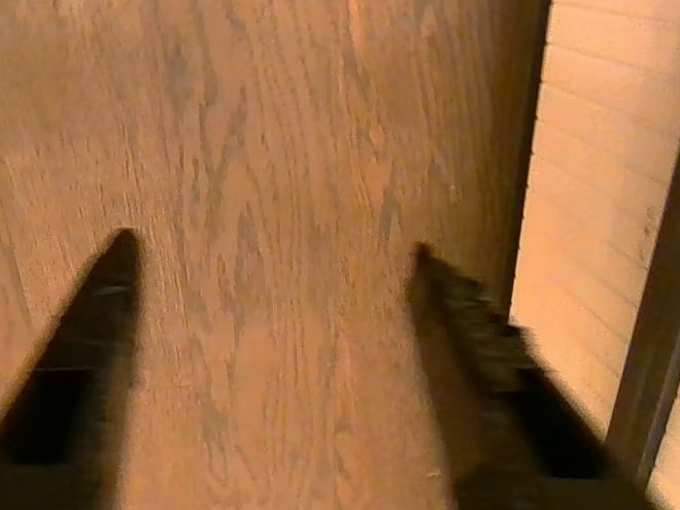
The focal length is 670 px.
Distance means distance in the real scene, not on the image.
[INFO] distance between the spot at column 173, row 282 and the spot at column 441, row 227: 8.8 inches
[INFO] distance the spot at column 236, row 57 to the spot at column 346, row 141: 4.1 inches
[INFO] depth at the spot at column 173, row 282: 20.6 inches
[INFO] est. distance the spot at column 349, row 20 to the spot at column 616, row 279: 9.7 inches
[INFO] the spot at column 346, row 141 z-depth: 20.3 inches
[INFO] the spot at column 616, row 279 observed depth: 14.4 inches
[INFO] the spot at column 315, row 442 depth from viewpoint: 25.1 inches
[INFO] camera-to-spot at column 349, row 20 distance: 18.8 inches
